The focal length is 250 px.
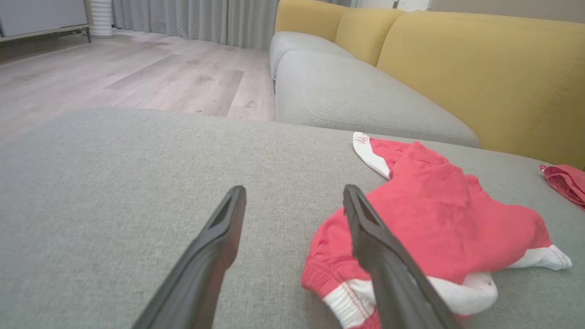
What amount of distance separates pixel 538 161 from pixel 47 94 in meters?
1.987

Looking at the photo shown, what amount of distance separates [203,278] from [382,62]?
1705 mm

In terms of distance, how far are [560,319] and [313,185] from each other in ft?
0.822

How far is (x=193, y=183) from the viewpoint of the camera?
0.260 m

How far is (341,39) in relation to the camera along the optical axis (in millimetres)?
2349

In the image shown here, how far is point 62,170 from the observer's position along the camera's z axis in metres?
0.253

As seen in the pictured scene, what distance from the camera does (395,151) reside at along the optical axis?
0.363 m

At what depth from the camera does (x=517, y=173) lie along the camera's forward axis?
0.419 meters

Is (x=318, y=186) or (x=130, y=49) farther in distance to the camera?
(x=130, y=49)

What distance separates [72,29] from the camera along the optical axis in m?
2.066

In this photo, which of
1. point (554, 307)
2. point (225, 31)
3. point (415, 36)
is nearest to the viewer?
point (554, 307)

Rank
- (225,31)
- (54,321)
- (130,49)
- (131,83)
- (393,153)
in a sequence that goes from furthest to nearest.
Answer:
1. (225,31)
2. (130,49)
3. (131,83)
4. (393,153)
5. (54,321)

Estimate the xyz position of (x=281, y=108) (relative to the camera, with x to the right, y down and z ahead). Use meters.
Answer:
(-0.038, -0.204, 0.930)

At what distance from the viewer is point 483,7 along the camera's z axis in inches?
46.92

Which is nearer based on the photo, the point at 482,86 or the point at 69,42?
the point at 482,86

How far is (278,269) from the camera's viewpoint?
0.635 feet

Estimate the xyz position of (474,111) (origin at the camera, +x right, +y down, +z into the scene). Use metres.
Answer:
(0.593, -0.172, 0.805)

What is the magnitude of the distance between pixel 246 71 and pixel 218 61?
38.7 centimetres

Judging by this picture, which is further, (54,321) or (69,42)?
(69,42)

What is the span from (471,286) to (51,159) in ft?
1.365

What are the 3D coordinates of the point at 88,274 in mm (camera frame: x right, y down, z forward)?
(-143, 78, 168)

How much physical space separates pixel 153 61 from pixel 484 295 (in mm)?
2489

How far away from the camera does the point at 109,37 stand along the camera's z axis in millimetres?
2660
